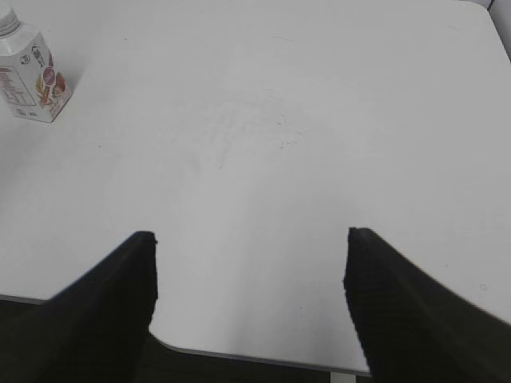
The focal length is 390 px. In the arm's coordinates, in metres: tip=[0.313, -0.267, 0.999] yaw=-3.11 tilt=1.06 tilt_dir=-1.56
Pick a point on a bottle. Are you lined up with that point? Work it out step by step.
Bottle: pixel (31, 78)
Spot straight below the gripper: (242, 381)
Gap right in the image ≈ -0.216 m
Gap up in the image ≈ 0.274 m
Image right, in the arm's axes = (cos(yaw), sin(yaw)) = (cos(-3.11), sin(-3.11)) = (-1.000, -0.032)
Image up, in the arm's axes = (-sin(yaw), cos(yaw)) = (0.032, -1.000)
Move = gap right × image right + gap up × image up = -0.216 × (-1.000, -0.032) + 0.274 × (0.032, -1.000) = (0.225, -0.267) m
New position = tip + move = (0.313, -0.267) + (0.225, -0.267) = (0.538, -0.534) m
Length of the move = √(0.225² + (-0.267)²) = 0.349 m
Lined up (within 0.02 m)? 0.349 ≥ 0.02, so no
